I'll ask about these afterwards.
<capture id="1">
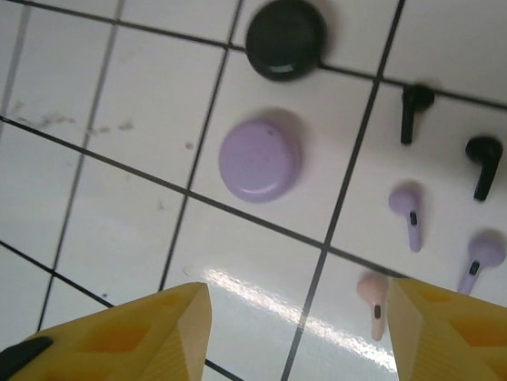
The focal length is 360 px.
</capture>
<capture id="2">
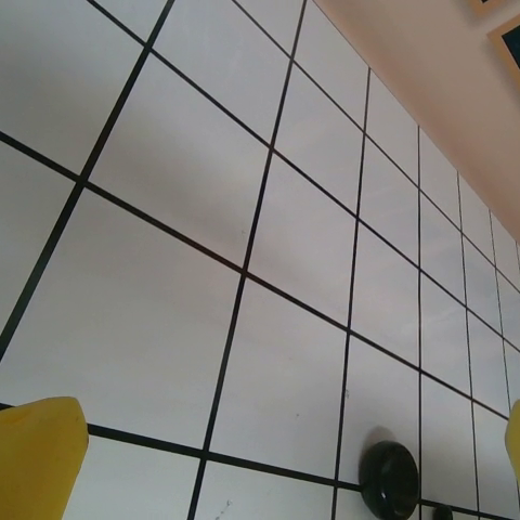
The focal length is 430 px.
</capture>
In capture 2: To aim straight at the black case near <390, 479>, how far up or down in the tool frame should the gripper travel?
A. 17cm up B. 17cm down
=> B.
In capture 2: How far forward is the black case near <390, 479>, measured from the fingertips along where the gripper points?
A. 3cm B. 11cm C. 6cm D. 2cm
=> B.
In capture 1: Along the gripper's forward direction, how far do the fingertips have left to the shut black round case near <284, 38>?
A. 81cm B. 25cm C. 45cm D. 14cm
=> D.
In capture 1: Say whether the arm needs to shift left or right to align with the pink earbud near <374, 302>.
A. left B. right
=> B.
